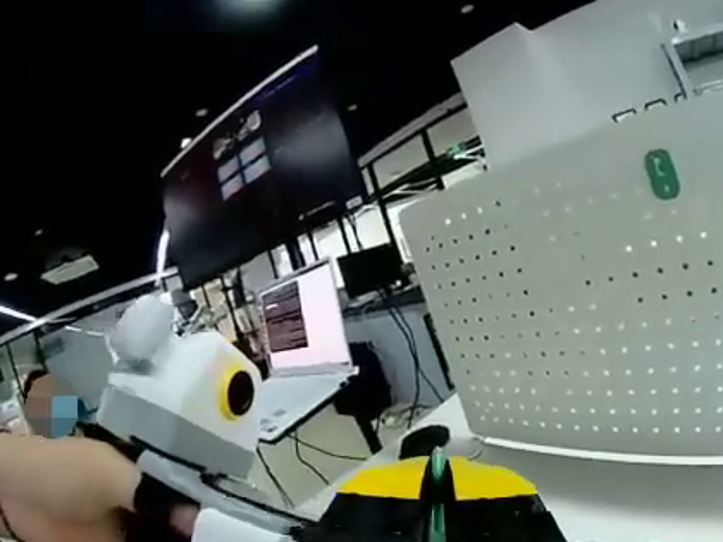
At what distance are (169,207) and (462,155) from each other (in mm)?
3524

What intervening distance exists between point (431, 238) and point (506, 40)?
9.498 feet

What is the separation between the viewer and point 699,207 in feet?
0.660

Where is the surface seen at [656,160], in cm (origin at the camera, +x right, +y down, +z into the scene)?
(24.3, -10.0, 22.4)

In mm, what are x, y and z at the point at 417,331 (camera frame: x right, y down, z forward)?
(399, 434, 2581)

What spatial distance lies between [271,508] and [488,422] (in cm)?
42.5

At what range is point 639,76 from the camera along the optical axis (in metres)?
1.766

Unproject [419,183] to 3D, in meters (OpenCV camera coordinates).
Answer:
(0.698, -1.103, 4.438)

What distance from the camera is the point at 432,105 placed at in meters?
3.792

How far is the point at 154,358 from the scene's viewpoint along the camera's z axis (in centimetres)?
14.6

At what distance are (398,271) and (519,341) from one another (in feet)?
9.503

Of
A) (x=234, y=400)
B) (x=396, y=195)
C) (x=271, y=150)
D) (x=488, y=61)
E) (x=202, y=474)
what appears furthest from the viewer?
(x=396, y=195)

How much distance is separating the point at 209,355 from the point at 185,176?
0.864 meters

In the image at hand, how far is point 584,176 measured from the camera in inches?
11.26

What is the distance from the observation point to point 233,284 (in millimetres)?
3965

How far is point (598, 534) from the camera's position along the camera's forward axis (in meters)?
0.228

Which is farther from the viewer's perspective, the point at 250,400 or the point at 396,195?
the point at 396,195

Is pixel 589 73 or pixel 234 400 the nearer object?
pixel 234 400

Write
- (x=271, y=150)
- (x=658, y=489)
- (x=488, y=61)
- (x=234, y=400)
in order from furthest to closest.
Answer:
(x=488, y=61), (x=271, y=150), (x=658, y=489), (x=234, y=400)

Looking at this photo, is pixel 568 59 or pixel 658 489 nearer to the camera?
pixel 658 489

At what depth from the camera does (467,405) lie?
0.506 metres

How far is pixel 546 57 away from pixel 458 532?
3.104 meters

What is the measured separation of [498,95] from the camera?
2.592 metres
